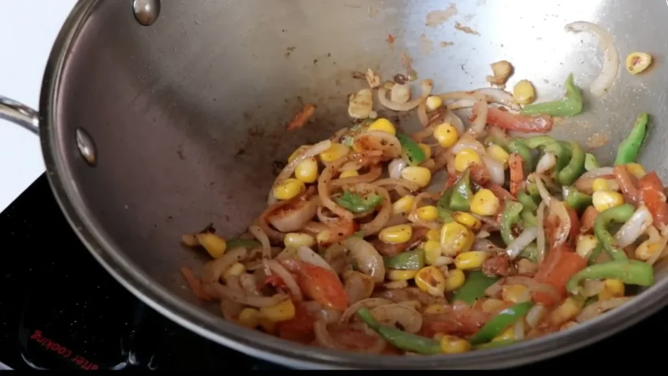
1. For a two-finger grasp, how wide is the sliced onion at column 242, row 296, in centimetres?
That'd be about 0.5 centimetres.
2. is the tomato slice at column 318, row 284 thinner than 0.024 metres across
yes
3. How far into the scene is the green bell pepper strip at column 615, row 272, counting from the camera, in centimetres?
33.3 centimetres, roughly.
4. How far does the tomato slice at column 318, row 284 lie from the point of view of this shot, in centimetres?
Depth: 35.5 centimetres.
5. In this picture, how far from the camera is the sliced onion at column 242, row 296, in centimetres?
It's about 34.7 centimetres away.
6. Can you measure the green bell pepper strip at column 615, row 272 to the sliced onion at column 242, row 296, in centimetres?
Just about 13.5 centimetres.
